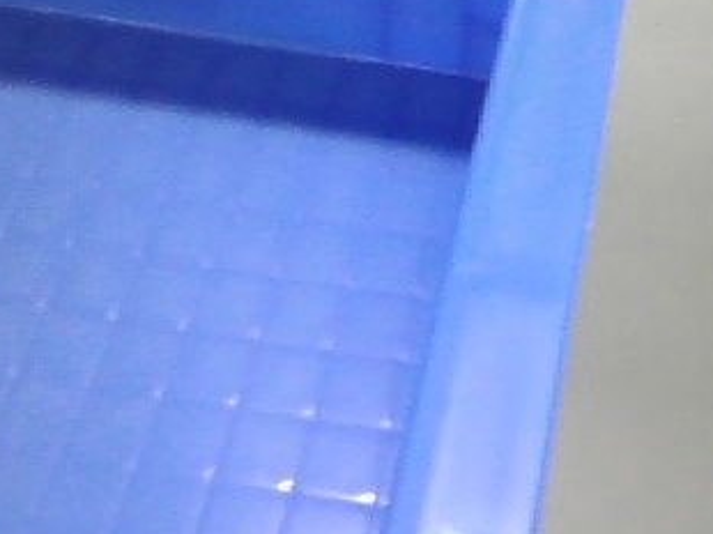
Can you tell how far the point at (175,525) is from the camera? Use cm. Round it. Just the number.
28

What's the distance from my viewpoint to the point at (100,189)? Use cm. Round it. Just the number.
35

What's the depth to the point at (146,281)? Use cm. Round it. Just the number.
33

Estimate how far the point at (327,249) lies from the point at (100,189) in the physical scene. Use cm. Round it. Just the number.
7

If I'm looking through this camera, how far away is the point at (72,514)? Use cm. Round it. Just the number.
29

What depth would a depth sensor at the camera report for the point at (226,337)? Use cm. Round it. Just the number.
32

